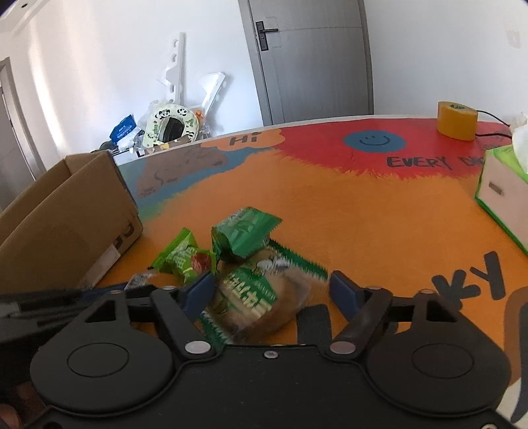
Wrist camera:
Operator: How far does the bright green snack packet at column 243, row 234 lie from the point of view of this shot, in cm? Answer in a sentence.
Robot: Relative to the camera, the bright green snack packet at column 243, row 234 sits at a depth of 16.9 cm.
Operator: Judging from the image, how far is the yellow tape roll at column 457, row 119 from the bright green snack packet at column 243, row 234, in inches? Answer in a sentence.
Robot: A straight line from the yellow tape roll at column 457, row 119 to the bright green snack packet at column 243, row 234 would be 15.7 in long.
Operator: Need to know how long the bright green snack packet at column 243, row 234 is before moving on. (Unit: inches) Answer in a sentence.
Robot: The longest visible dimension of the bright green snack packet at column 243, row 234 is 2.0 in.
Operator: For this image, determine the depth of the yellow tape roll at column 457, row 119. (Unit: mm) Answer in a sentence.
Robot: Seen from the camera, the yellow tape roll at column 457, row 119 lies at a depth of 301 mm.
